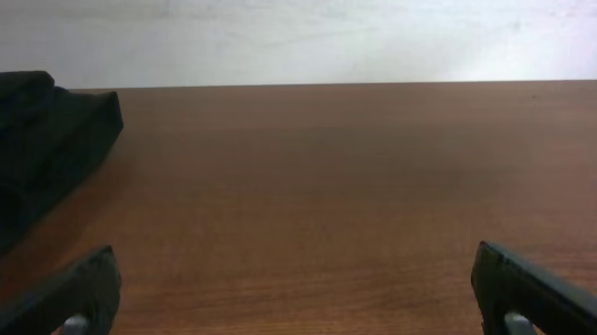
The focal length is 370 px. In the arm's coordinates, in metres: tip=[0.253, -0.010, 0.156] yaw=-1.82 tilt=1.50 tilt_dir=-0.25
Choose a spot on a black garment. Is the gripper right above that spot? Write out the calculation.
Black garment: pixel (29, 133)
Where the gripper would land: below the image
Offset right in the image: about -0.242 m
Offset up in the image: about 0.213 m
Image right, in the arm's axes = (cos(yaw), sin(yaw)) = (cos(-1.82), sin(-1.82)) = (-0.247, -0.969)
Image up, in the arm's axes = (-sin(yaw), cos(yaw)) = (0.969, -0.247)
Move = offset right * image right + offset up * image up = -0.242 * (-0.247, -0.969) + 0.213 * (0.969, -0.247) = (0.266, 0.182) m
Target = tip + move = (0.253, -0.010) + (0.266, 0.182) = (0.519, 0.172) m
Distance to move = sqrt(0.266^2 + 0.182^2) = 0.322 m
Lined up (within 0.02 m)? 0.322 >= 0.02, so no
